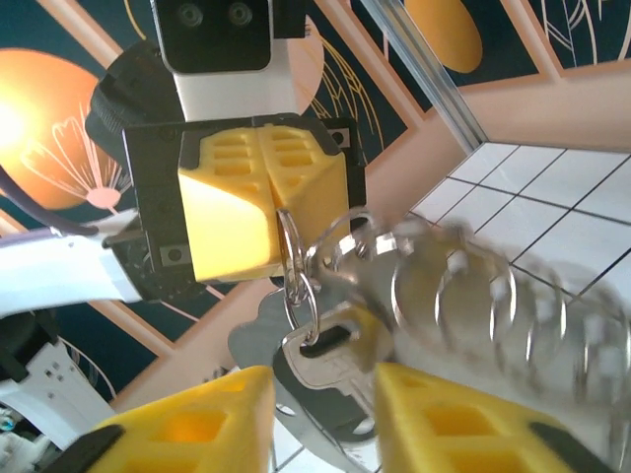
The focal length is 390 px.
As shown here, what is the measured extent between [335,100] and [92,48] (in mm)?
426

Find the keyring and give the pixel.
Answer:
[474,296]

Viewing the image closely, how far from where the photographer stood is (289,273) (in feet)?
0.331

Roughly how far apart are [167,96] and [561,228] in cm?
46.0

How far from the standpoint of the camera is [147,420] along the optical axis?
0.066 m

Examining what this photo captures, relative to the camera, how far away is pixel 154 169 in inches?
6.21

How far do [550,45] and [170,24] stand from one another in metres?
0.524

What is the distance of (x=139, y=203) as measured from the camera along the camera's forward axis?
16.2cm

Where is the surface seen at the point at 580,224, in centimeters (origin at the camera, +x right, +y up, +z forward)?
(31.0, 1.9, 45.1)

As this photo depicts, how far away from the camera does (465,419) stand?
0.231 ft

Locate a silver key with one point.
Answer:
(330,361)

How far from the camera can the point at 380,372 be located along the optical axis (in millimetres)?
84

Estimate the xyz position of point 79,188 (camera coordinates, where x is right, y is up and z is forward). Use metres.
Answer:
(-0.425, 0.094, 0.696)

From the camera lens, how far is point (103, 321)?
30.42 inches

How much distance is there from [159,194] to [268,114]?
0.185ft

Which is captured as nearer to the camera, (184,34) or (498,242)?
(184,34)

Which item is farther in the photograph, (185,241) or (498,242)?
(498,242)

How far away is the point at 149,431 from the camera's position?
0.063m

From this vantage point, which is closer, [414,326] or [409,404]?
[409,404]
